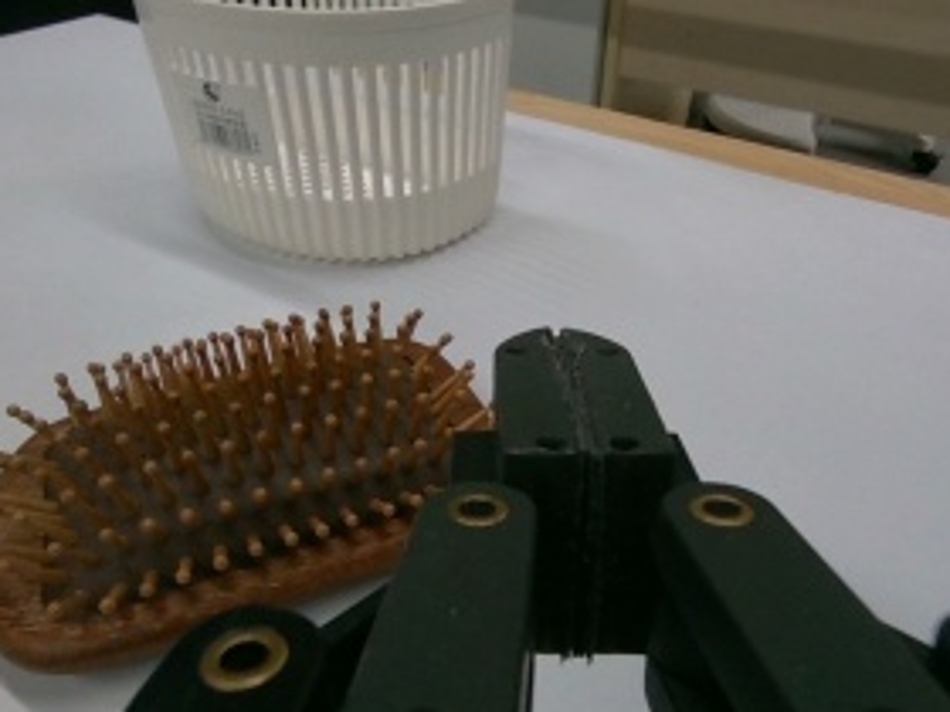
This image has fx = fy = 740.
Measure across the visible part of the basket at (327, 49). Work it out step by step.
Physical span ≈ 13.4 cm
Opposite edges: (164, 100), (503, 100)
Apparent span = 503 − 164 = 339 px
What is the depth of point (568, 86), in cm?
151.1
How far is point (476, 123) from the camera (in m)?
0.29
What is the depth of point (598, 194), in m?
0.36
